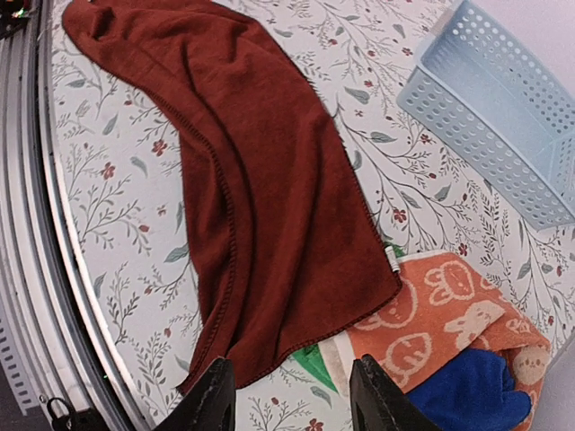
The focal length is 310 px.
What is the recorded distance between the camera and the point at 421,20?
0.393 meters

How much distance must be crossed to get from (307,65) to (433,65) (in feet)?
0.608

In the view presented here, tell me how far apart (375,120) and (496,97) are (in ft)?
0.748

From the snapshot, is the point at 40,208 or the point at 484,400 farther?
the point at 40,208

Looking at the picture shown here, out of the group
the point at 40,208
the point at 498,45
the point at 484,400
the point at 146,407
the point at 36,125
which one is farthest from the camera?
the point at 498,45

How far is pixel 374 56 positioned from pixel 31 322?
528 millimetres

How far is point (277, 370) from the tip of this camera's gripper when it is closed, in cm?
19.5

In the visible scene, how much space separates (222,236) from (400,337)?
0.609 ft

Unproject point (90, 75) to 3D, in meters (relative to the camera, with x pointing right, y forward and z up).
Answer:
(-0.259, 0.313, 0.180)

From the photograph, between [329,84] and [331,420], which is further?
[329,84]

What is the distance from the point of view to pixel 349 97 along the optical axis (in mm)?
337

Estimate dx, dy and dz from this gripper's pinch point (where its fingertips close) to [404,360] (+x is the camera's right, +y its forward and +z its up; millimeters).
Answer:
(97, 133, -72)

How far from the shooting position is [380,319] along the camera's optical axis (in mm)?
261

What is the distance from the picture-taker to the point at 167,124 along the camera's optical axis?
307 mm

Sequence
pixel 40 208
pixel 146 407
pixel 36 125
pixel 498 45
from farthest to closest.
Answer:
1. pixel 498 45
2. pixel 36 125
3. pixel 40 208
4. pixel 146 407

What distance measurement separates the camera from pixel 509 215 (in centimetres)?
32.7

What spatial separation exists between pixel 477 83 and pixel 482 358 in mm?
373

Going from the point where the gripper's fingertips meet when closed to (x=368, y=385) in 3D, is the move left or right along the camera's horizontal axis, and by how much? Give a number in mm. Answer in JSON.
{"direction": "right", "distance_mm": 21}

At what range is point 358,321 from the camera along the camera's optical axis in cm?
25.5

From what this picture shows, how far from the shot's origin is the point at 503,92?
372mm

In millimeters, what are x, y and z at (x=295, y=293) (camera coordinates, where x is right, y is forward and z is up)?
(6, 274, -73)

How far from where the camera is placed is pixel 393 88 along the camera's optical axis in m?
0.349

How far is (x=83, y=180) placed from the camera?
28.3 centimetres

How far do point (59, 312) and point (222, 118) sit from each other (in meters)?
0.274

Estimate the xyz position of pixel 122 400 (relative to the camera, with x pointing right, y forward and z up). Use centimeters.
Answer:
(-17.0, 24.1, -19.1)

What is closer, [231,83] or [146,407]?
[146,407]

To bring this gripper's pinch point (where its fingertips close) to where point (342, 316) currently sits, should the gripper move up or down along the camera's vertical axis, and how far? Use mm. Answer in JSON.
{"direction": "down", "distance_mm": 38}
